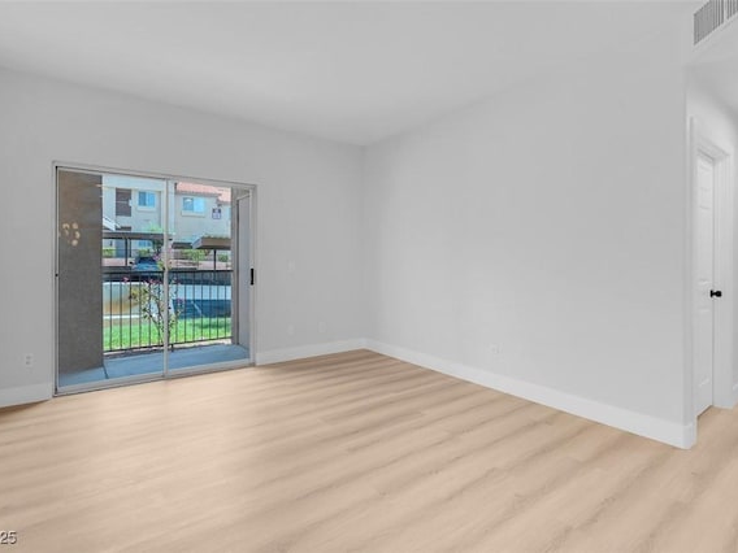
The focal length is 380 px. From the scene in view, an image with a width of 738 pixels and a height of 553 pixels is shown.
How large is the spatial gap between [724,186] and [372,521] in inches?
162

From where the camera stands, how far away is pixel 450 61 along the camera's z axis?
329 cm

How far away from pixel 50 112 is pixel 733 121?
633 centimetres

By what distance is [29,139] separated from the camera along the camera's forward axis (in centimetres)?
345

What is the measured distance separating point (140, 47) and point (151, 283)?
107 inches

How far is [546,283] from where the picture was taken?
3529 mm

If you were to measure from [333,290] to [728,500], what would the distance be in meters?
4.32

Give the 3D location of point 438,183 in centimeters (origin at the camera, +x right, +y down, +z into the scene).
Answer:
(82, -111, 462)

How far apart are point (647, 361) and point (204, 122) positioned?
4876 mm

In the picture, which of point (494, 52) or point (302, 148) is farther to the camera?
point (302, 148)

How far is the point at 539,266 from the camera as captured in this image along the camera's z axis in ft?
11.7

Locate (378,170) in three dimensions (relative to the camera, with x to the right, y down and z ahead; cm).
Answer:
(13, -152, 552)

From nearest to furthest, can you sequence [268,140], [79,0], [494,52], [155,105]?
[79,0]
[494,52]
[155,105]
[268,140]

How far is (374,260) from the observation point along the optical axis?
5614 millimetres

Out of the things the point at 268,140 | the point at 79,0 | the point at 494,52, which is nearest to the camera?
the point at 79,0

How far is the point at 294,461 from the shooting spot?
8.16 ft

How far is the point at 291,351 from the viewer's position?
16.8 feet

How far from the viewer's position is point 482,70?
345cm

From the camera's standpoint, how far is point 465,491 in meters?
2.18

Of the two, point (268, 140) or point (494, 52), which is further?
point (268, 140)

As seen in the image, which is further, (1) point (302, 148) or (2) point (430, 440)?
(1) point (302, 148)

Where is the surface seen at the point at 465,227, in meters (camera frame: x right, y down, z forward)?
(1.07, -0.54, 4.29)

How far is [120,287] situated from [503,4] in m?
4.85
